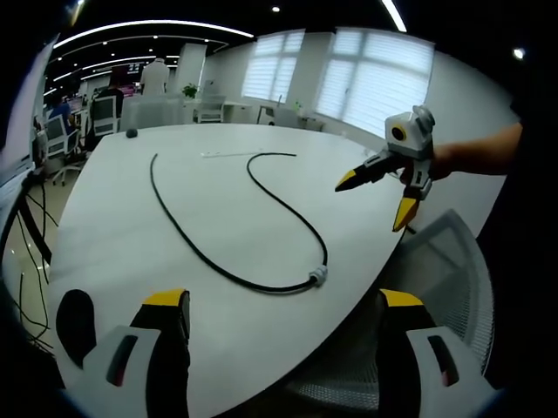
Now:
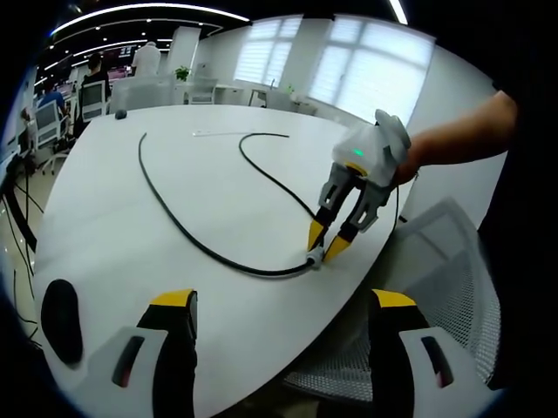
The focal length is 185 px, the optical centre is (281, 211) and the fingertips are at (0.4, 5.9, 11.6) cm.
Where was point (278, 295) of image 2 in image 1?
[282, 310]
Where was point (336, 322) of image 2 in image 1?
[338, 334]
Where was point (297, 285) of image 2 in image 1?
[300, 300]
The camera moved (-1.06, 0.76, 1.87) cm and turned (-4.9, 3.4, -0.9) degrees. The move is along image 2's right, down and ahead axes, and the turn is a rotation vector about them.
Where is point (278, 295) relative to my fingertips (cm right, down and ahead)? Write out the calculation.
Match in image 1: (282, 310)
Lens distortion: small
Without the rotation = (282, 310) rotated by (4.9, -3.4, 0.9) degrees = (270, 291)
Parallax in x = 270 - 278 = -8 px, too small to triangulate
Depth ~ 20.2 cm
Right of the camera ~ -0.4 cm
Down from the camera ~ 9.9 cm
Offset = (right, down, depth) - fingertips = (-0.4, 9.9, 20.2) - (0.4, 5.9, 11.6) = (-0.8, 4.0, 8.6) cm
Between the fingers? no
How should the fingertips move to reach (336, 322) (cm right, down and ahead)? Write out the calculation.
Match in image 1: (338, 334)
Lens distortion: too large to triangulate
Depth ~ 21.6 cm
Right of the camera ~ 7.6 cm
Down from the camera ~ 15.5 cm
Offset = (right, down, depth) - fingertips = (7.6, 15.5, 21.6) - (0.4, 5.9, 11.6) = (7.2, 9.6, 10.0) cm
Between the fingers? no
